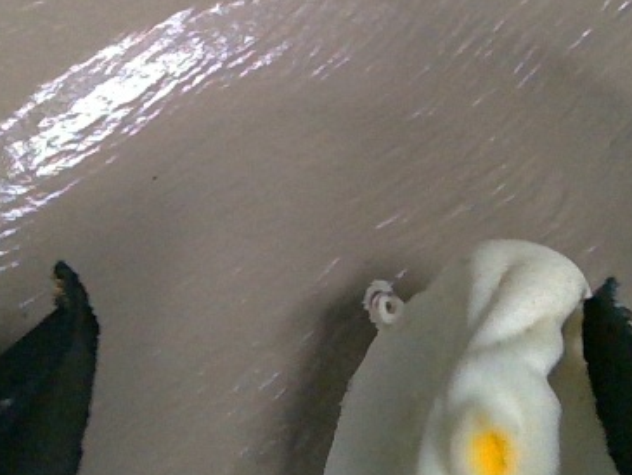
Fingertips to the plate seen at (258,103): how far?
76 millimeters

